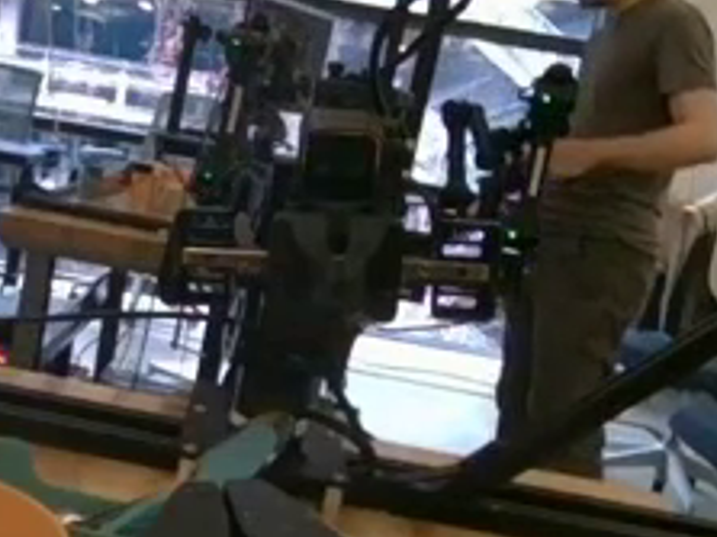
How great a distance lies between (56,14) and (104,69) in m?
0.320

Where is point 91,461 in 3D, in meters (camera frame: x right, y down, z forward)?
(-0.195, 0.141, 0.738)

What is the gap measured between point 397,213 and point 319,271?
0.251 feet

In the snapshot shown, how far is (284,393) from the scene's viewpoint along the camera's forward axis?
2.479 feet

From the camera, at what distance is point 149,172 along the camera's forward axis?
235.7 cm

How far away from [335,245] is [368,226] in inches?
0.86

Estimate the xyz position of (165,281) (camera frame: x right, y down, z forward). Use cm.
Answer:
(-11.2, 0.7, 59.4)

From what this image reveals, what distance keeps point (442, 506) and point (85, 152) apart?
12.843 ft

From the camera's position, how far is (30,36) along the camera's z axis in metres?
4.491

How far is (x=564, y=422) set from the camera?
30.66 inches

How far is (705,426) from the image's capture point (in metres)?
3.058

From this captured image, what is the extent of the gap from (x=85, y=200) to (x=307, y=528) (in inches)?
86.78

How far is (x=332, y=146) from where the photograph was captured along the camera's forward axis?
2.056 ft

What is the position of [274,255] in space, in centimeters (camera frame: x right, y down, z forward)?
(-4.8, -0.7, 58.6)

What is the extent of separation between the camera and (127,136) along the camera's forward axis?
4.576m

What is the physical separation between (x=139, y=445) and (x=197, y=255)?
23.1cm

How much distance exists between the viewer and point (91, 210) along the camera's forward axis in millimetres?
2148

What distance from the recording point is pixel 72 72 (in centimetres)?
451.5
